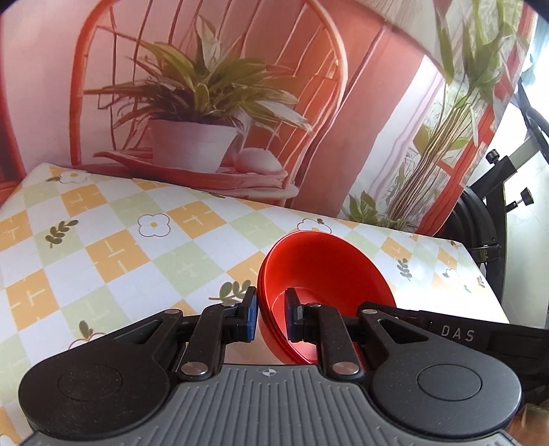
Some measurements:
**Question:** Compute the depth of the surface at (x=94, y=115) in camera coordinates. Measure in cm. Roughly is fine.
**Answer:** I'd say 29 cm.

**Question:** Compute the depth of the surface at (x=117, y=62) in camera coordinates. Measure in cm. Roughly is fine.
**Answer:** I'd say 24 cm.

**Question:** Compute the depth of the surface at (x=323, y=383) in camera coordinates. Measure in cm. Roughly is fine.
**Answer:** I'd say 5 cm.

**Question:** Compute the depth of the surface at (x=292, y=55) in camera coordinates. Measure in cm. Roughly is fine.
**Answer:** I'd say 30 cm.

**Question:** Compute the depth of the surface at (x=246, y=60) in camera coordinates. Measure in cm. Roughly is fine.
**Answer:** I'd say 29 cm.

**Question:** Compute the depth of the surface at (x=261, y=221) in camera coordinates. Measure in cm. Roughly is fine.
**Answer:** I'd say 35 cm.

